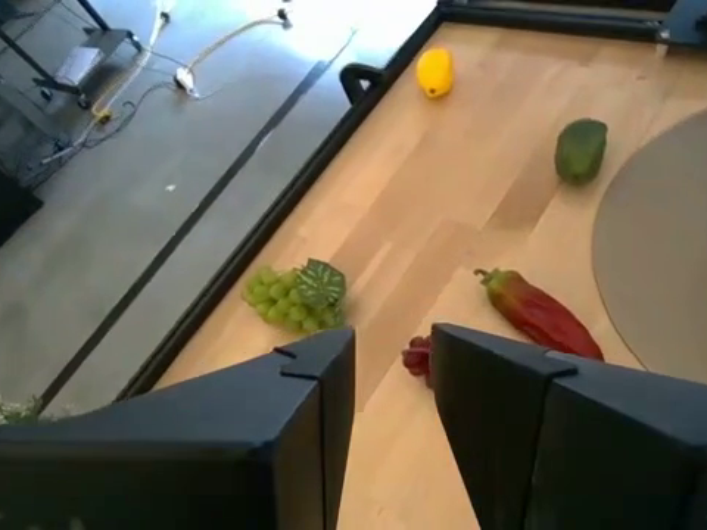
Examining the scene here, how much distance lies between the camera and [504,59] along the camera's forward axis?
642mm

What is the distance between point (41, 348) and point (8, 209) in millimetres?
752

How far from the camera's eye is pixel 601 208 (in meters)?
0.486

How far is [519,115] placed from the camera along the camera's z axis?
586 mm

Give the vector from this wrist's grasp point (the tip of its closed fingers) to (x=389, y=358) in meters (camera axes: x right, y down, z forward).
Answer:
(0.028, 0.074, 0.368)

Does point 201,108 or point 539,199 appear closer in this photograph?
point 539,199

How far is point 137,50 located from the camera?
2696mm

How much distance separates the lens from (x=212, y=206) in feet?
5.974

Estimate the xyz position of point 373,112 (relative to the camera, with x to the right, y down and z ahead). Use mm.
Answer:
(28, -213, 670)

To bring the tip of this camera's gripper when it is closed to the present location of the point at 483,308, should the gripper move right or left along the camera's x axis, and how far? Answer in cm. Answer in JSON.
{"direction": "right", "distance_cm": 12.1}

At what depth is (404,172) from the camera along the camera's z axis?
597 mm

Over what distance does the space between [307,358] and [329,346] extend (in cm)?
1.0

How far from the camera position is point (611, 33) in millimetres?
593

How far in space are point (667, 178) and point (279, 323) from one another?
1.379ft

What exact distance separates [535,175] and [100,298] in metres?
1.734

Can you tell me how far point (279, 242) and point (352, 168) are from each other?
138 mm

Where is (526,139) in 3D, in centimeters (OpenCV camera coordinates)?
(20.3, -14.8, 56.4)

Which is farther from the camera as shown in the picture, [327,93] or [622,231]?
[327,93]

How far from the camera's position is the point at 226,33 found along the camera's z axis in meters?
2.519

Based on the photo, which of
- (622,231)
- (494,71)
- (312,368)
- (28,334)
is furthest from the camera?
(28,334)

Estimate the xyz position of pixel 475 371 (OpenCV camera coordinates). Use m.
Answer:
(0.021, 0.018, 0.082)

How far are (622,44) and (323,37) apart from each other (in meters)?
1.836

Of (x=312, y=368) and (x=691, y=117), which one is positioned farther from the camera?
(x=691, y=117)

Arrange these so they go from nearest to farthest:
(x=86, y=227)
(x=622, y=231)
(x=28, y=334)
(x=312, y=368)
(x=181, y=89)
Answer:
(x=312, y=368), (x=622, y=231), (x=28, y=334), (x=86, y=227), (x=181, y=89)

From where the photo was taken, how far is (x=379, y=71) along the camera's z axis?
678 millimetres

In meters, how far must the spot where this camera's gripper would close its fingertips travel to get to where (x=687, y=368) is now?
0.392

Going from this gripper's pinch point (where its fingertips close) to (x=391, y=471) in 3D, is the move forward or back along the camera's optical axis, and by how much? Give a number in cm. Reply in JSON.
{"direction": "forward", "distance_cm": 31.3}
